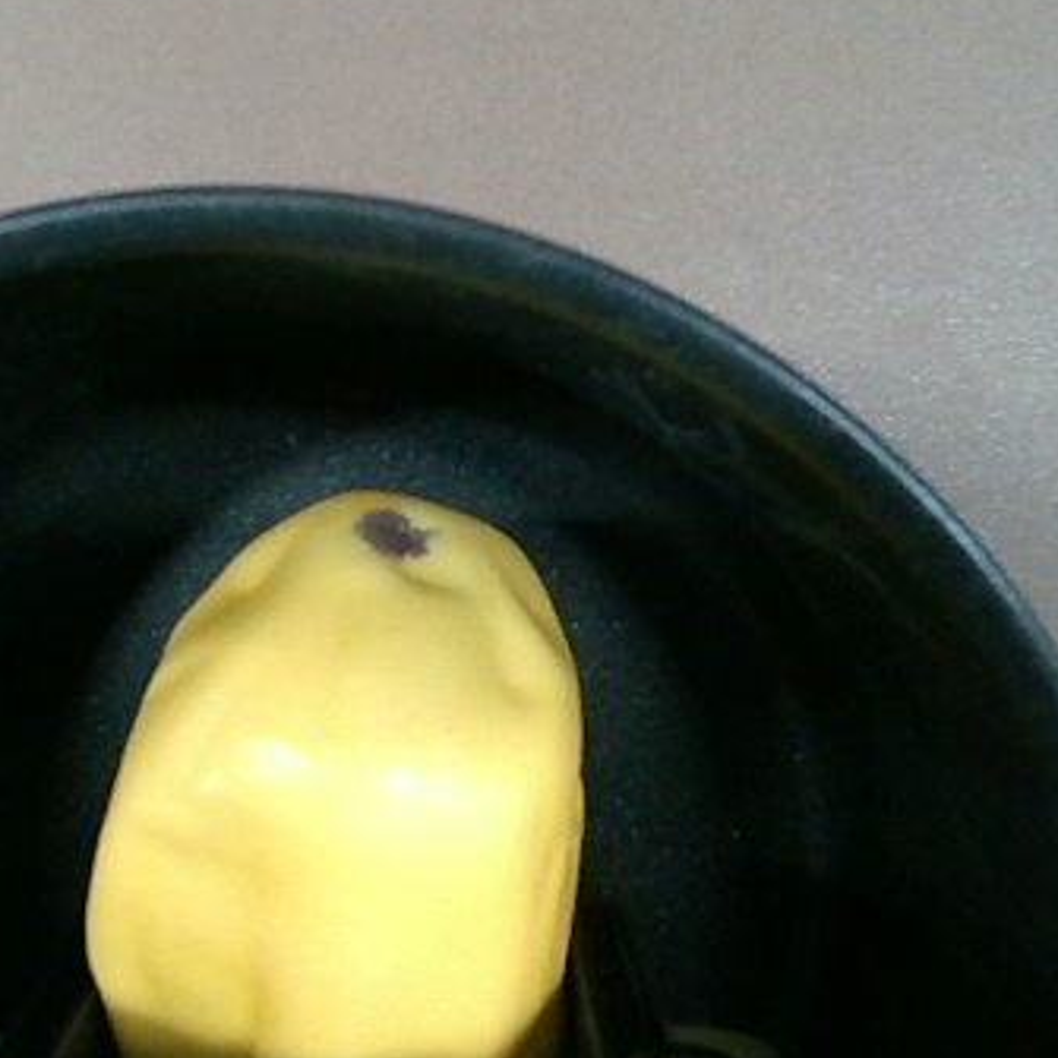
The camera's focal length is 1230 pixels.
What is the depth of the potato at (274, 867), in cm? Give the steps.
Physical size ≈ 5.0 cm
Opposite edges: (100, 839), (570, 916)
Size in the image = √((570 − 100)² + (916 − 839)²) = 476 px
Distance from the camera = focal length × physical size / size in the image = 1230 × 5.0 / 476 = 12.9 cm
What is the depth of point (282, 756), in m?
0.117
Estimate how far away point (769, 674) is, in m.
0.181
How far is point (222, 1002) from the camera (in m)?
0.125
